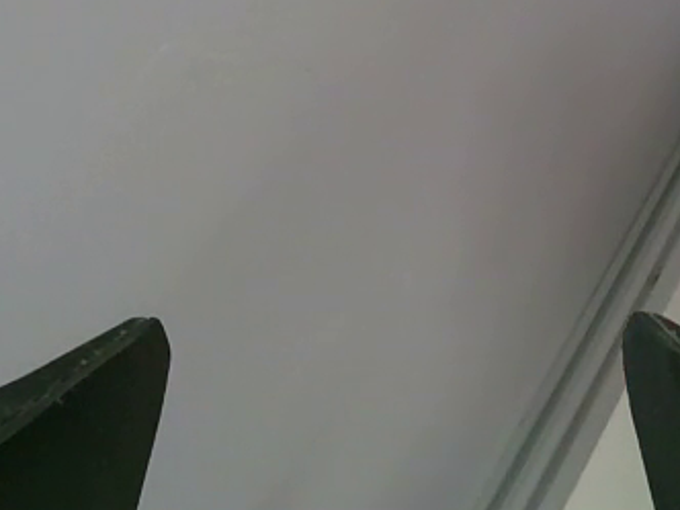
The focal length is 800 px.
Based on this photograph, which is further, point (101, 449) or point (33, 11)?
point (33, 11)

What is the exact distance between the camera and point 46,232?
0.31 metres

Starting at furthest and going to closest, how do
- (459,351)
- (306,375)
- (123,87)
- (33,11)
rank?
(459,351) → (306,375) → (123,87) → (33,11)

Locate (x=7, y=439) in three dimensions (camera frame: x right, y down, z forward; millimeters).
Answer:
(-37, 21, 92)

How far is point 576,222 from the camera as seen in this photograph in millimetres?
583

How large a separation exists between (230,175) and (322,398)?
13.7 centimetres

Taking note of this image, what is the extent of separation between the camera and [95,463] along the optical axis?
4.63 inches

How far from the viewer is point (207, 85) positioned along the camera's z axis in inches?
13.62

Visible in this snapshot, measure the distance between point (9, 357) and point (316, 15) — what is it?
0.667 ft

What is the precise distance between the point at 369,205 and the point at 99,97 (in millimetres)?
163

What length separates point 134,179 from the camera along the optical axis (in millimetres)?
330

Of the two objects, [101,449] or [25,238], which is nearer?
[101,449]

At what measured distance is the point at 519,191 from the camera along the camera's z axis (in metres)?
0.53

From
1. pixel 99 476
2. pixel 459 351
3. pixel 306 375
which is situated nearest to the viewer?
pixel 99 476

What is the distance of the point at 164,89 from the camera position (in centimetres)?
33.2

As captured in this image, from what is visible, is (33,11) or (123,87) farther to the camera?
(123,87)

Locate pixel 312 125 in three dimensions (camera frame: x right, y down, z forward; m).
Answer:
(-0.013, -0.063, 0.391)

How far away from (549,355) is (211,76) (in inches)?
13.81

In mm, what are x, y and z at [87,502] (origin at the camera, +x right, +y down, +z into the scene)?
(-35, 35, 115)

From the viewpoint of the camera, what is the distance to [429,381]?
1.619 ft

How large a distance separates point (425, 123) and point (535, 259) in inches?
6.17

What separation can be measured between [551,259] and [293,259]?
0.24 metres

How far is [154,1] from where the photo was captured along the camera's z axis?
0.32 m
